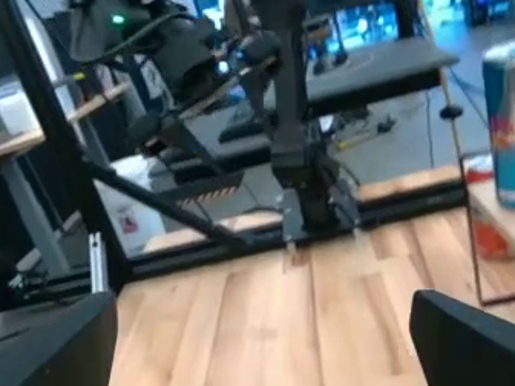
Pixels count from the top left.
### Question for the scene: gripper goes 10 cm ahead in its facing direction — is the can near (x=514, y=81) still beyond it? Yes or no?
Yes

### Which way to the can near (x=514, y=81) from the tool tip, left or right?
Right

